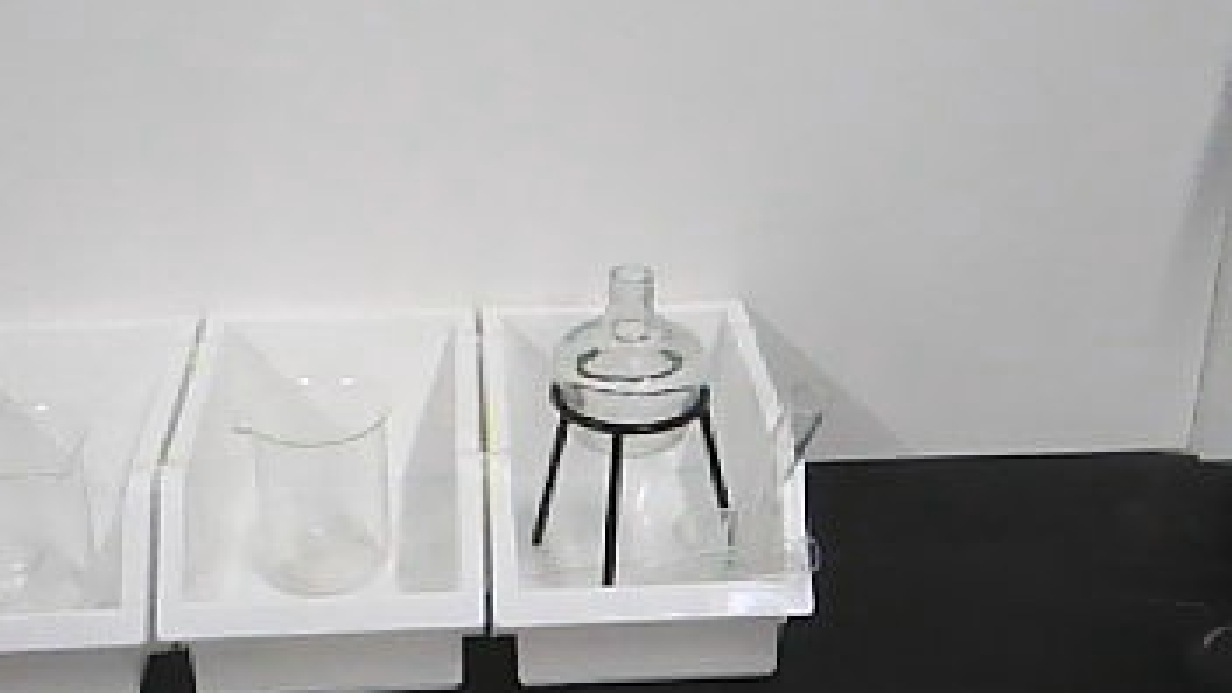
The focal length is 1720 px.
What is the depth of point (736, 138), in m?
0.97
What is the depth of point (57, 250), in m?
0.97
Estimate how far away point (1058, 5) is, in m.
0.96
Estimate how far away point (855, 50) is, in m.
0.96
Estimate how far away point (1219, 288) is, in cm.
103.9
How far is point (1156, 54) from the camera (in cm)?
97.9
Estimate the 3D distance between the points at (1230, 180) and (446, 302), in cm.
46.4
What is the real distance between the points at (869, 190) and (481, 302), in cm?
23.3
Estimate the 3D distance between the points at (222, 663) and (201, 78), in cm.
31.8
